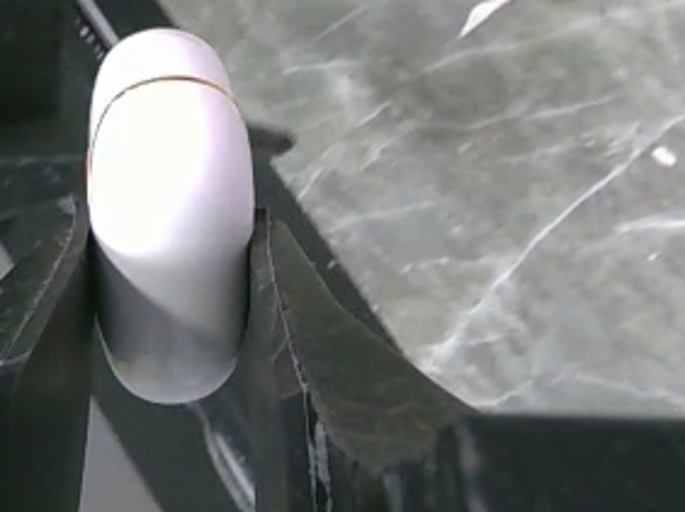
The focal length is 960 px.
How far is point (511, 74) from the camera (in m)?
0.38
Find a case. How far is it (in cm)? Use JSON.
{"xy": [168, 149], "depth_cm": 12.5}
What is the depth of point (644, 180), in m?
0.36
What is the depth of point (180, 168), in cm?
12.4
